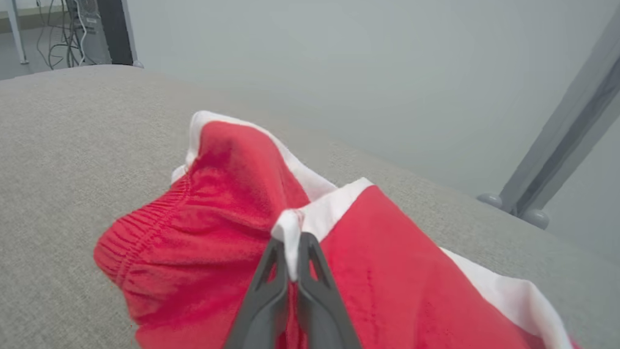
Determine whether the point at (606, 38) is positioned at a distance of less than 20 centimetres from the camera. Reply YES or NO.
NO
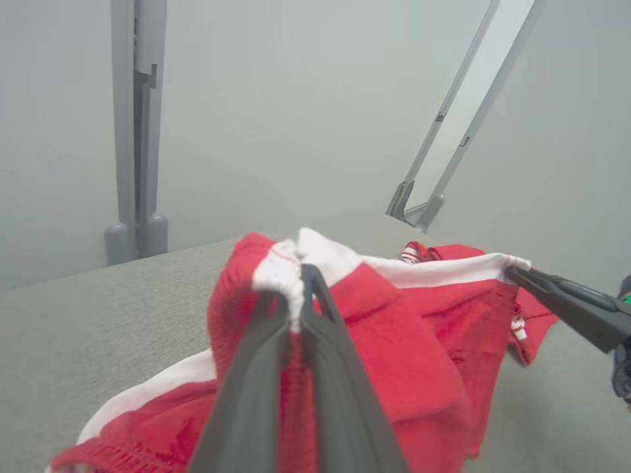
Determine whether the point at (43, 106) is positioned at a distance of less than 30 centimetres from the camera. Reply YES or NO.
NO
